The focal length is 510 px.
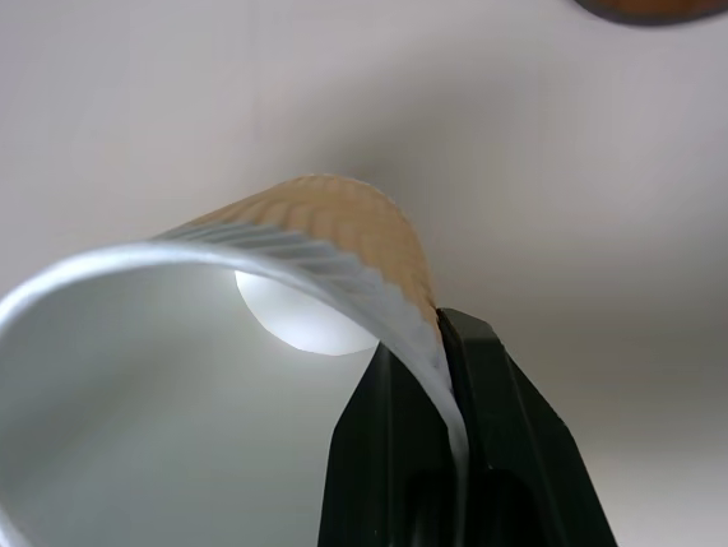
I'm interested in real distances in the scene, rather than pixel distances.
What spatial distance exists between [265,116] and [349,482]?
9.51 inches

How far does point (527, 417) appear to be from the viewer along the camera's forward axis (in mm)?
62

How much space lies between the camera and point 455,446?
0.062 metres

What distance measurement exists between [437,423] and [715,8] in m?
0.193

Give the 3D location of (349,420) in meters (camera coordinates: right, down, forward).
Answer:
(-0.002, 0.019, 0.064)

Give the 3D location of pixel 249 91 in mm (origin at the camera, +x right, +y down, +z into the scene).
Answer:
(-61, -98, 273)

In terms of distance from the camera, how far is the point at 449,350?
72 mm

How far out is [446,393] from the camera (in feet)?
0.210

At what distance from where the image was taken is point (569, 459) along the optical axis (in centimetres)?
5.9

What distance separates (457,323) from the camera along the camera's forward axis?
0.255 ft

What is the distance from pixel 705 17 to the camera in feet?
0.577

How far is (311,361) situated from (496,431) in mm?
95

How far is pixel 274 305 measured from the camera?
147mm

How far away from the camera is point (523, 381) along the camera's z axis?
67 millimetres

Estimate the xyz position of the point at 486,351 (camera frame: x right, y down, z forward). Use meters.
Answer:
(0.017, 0.011, 0.070)
